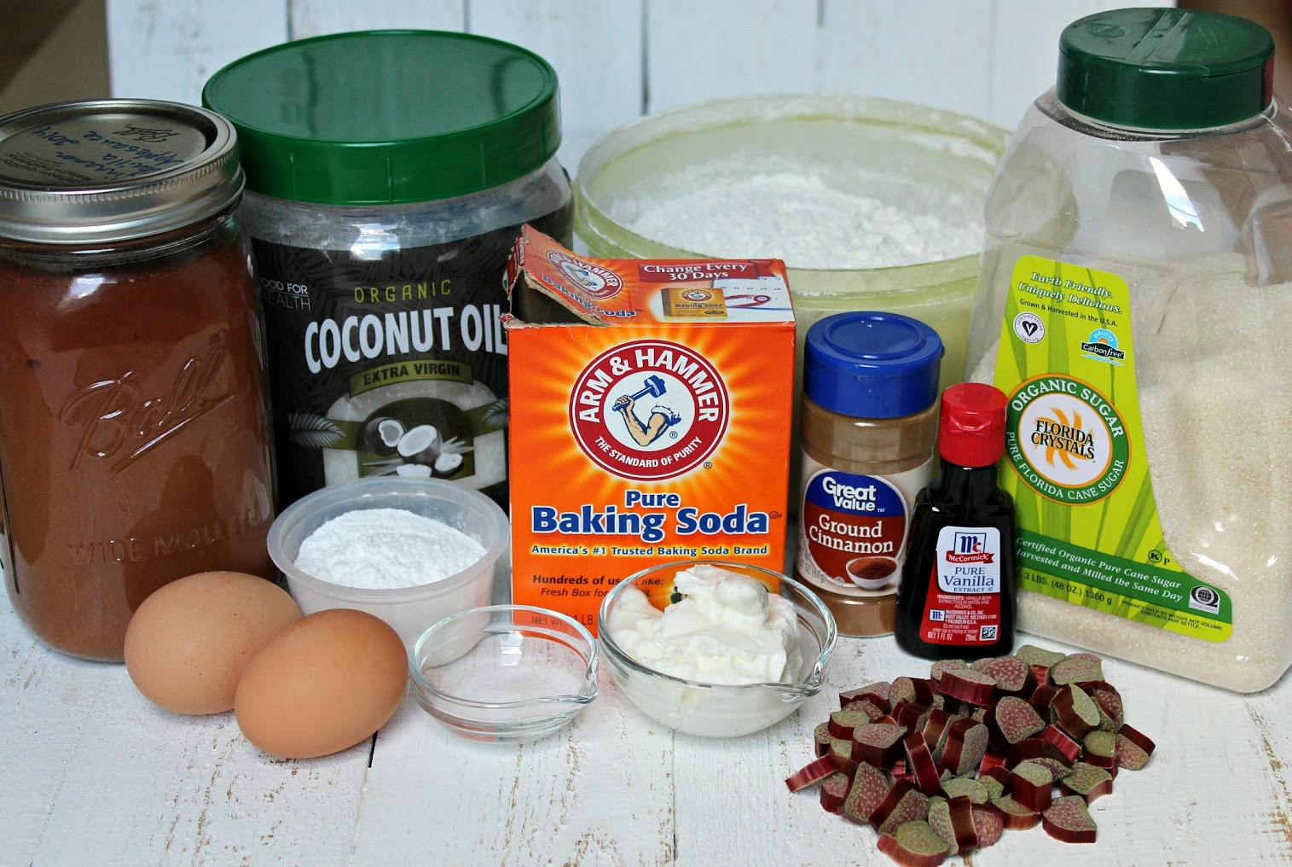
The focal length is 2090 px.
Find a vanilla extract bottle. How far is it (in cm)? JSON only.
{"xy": [961, 540], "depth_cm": 67.7}
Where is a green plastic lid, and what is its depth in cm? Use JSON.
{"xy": [388, 115], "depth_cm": 71.2}
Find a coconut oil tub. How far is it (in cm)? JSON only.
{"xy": [393, 244], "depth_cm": 69.2}
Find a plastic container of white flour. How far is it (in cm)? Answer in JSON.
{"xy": [808, 200], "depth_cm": 83.1}
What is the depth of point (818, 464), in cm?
68.8
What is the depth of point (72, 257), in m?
0.634
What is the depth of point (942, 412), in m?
0.671
